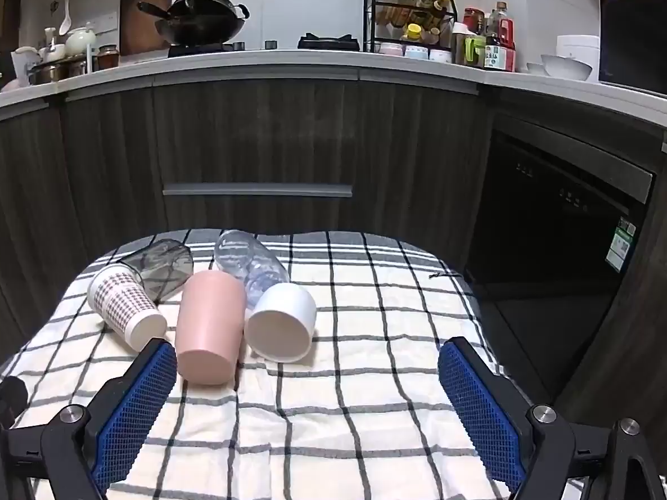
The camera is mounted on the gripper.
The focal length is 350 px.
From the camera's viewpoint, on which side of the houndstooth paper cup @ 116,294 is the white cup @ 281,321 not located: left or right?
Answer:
left
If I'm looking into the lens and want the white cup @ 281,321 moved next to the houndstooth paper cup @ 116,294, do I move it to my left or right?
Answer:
right
